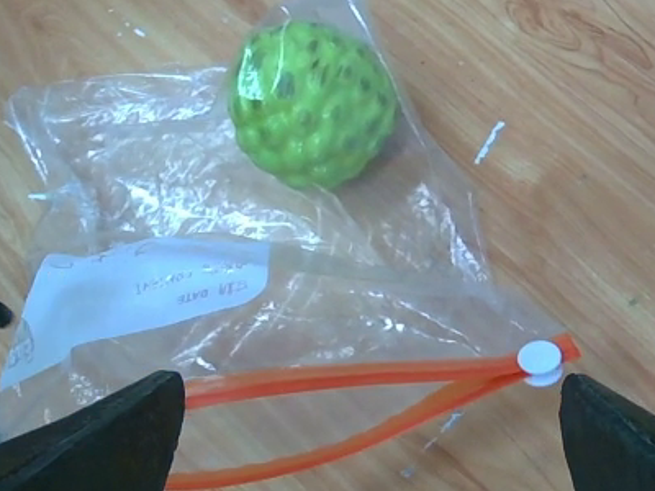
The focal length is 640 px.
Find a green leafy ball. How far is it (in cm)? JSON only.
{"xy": [311, 90], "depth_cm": 26.9}
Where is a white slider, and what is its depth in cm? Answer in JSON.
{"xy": [541, 359], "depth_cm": 23.4}
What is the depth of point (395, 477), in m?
0.307
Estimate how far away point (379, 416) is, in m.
0.314
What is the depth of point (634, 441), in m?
0.104
